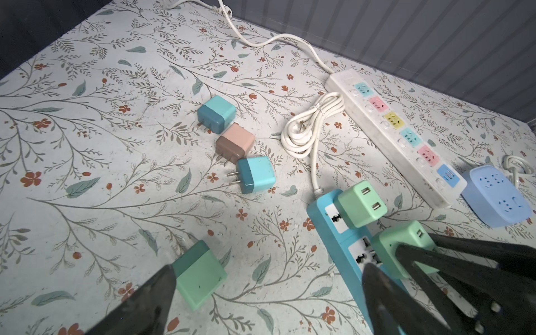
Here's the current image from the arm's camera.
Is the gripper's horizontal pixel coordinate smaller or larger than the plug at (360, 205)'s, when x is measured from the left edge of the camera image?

Smaller.

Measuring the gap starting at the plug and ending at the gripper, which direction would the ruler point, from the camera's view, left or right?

Left.

